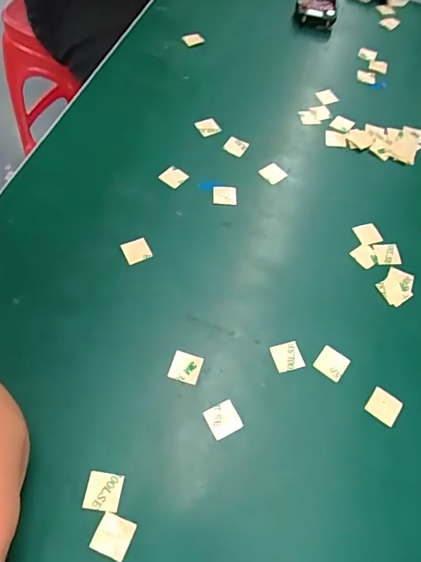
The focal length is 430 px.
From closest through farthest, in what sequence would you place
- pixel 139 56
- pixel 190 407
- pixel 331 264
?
pixel 190 407, pixel 331 264, pixel 139 56

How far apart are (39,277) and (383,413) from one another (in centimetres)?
20.2

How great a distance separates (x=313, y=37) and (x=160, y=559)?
1.390 ft

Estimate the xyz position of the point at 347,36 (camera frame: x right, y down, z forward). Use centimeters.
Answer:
(12.7, -22.7, 39.8)

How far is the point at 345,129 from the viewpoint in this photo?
0.333 meters

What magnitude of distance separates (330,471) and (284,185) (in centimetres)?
18.6

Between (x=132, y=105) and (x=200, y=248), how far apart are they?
149mm

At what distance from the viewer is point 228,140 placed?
31.5 centimetres

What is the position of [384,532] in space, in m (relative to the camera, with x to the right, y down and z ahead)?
(0.078, 0.113, 0.192)

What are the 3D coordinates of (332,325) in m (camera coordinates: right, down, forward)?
(0.070, 0.025, 0.246)

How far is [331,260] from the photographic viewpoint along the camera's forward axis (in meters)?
0.272

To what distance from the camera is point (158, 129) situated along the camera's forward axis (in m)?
0.325

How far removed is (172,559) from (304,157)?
26.4 centimetres

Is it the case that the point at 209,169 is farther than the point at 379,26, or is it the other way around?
the point at 379,26

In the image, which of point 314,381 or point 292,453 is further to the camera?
point 314,381

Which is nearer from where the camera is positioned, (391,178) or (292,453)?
(292,453)

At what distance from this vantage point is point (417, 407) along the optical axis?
0.225m

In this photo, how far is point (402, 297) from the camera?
26.0 cm

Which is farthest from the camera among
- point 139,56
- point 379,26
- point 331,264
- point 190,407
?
point 379,26

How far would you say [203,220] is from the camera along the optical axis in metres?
0.278

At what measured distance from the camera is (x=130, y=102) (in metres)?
0.339

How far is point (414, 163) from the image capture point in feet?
1.058

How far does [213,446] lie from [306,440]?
4.6 cm
